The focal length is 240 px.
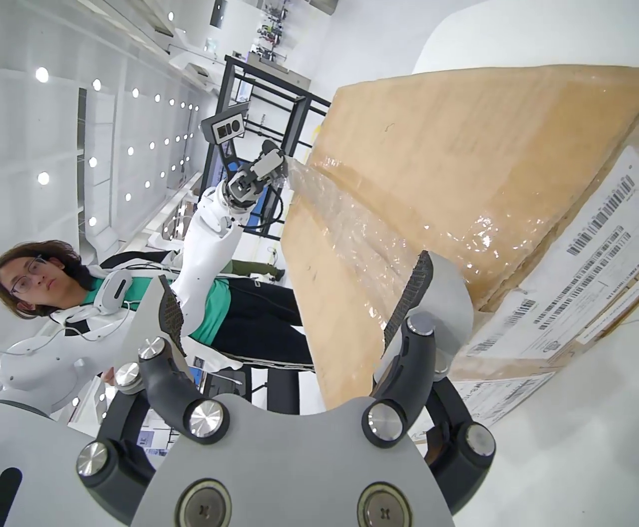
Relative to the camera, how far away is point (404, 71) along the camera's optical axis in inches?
60.24

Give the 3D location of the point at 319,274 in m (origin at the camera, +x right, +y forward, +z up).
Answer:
(0.013, 0.247, -0.019)

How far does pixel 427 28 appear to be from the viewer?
1377 millimetres

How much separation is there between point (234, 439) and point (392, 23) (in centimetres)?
265.2

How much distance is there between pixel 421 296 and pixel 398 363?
0.025 meters

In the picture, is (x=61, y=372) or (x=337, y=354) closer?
(x=337, y=354)

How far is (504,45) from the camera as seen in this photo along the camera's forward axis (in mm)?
251

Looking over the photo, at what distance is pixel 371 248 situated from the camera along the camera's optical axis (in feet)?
0.516

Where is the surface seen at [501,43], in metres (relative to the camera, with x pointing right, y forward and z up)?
(0.238, 0.255, 0.258)

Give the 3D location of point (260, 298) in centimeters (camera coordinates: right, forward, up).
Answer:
(-19.2, 100.2, -17.5)

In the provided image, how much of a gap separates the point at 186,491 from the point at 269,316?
3.127ft

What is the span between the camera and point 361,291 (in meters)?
0.162

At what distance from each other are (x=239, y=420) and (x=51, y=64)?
4.653 meters

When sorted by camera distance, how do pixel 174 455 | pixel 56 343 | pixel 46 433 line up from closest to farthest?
pixel 174 455
pixel 46 433
pixel 56 343

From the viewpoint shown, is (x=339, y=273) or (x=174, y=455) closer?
(x=174, y=455)

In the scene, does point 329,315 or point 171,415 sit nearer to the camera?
point 171,415

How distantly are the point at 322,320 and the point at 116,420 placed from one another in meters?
0.164

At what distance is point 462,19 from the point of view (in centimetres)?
32.0

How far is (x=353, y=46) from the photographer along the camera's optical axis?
240.8cm

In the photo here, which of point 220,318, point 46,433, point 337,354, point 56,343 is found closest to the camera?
point 337,354

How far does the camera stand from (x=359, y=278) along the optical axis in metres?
0.166

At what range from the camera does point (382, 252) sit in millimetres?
145

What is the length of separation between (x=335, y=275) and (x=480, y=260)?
4.90 inches
